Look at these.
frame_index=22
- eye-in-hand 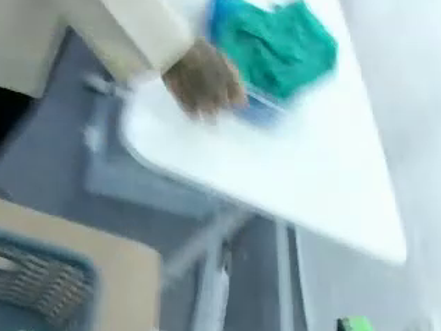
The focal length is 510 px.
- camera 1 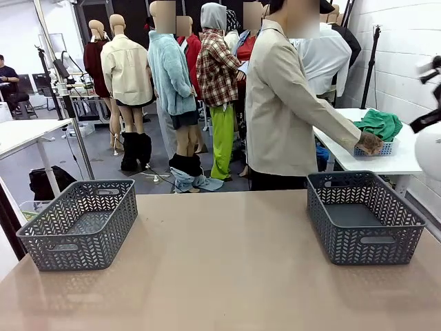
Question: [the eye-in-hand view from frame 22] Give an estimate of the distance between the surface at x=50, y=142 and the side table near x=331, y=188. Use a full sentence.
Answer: A string stretched from the surface at x=50, y=142 to the side table near x=331, y=188 would measure 1.27 m.

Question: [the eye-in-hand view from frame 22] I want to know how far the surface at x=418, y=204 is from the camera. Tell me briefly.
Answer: The depth at the surface at x=418, y=204 is 1.53 m.

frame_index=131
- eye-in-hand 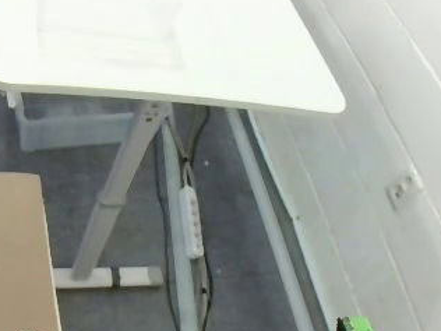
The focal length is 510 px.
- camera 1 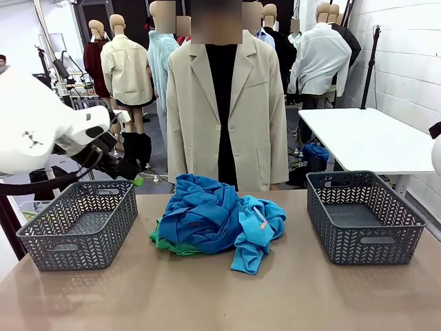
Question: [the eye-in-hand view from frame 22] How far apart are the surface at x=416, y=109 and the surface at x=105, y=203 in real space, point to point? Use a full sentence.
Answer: Measured in 3D, the distance from the surface at x=416, y=109 to the surface at x=105, y=203 is 1.14 m.

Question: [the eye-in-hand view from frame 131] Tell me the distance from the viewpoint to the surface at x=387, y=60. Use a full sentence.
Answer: From where the picture was taken, the surface at x=387, y=60 is about 1.34 m away.

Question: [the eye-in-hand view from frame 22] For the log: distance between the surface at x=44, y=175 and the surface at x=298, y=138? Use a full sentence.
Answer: The estimated distance from the surface at x=298, y=138 to the surface at x=44, y=175 is 1.11 m.

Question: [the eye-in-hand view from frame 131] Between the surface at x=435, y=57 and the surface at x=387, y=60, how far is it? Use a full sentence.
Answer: distance from the surface at x=387, y=60 to the surface at x=435, y=57 is roughly 0.18 m

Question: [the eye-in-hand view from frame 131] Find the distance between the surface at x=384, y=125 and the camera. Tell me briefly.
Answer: The depth at the surface at x=384, y=125 is 1.35 m.

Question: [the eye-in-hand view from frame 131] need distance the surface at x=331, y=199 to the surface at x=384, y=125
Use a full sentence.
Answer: Between the surface at x=331, y=199 and the surface at x=384, y=125, the distance is 0.32 m.

